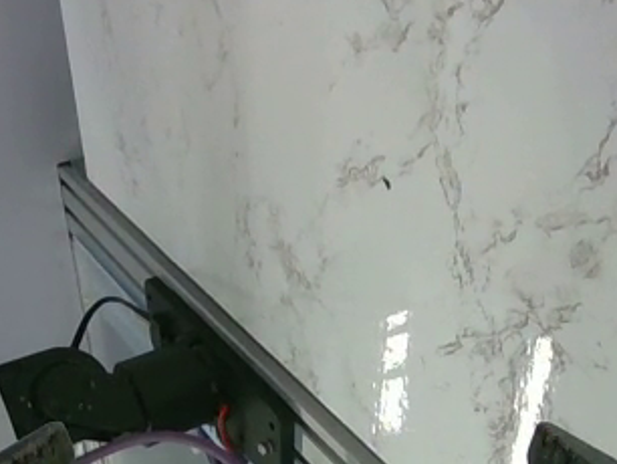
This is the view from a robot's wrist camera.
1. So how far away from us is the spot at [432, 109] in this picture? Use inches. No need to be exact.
12
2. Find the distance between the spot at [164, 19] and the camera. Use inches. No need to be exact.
19
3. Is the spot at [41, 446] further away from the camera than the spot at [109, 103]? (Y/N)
N
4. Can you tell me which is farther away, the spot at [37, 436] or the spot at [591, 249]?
spot at [591, 249]
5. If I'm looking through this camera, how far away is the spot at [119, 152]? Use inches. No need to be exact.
24
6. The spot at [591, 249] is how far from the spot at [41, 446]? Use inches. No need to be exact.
8
